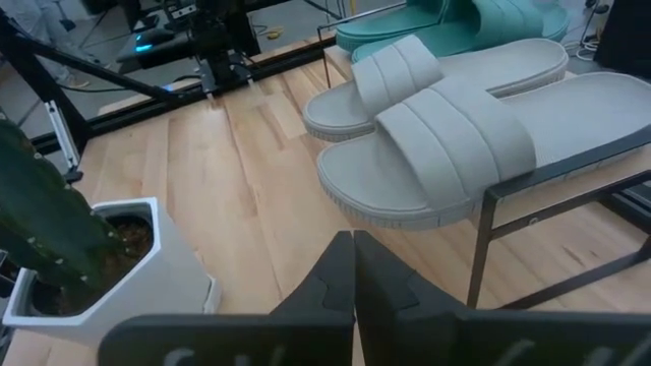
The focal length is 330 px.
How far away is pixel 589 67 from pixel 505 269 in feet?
8.452

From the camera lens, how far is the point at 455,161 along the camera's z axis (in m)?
0.203

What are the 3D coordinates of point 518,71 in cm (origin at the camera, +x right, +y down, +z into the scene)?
(18.3, -10.7, 30.6)

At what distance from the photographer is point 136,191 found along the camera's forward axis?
23.42 inches

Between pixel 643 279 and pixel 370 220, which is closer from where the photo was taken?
pixel 370 220

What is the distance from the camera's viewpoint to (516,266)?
349mm

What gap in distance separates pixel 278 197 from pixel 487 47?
336 millimetres

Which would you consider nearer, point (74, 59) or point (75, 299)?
point (75, 299)

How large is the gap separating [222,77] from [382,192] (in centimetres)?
71.7

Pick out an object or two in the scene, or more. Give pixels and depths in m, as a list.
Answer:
- grey slides [448,122]: 0.215 m

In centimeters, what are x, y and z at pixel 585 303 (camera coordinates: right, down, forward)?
(25.0, 11.2, 30.9)

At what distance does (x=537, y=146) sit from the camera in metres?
0.227

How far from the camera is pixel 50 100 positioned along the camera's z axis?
2.350ft

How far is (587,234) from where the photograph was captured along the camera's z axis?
36.0cm

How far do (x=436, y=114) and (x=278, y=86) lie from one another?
63.2cm

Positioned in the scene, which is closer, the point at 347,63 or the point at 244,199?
the point at 347,63

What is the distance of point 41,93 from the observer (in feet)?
2.307

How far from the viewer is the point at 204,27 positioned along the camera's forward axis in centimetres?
72.9
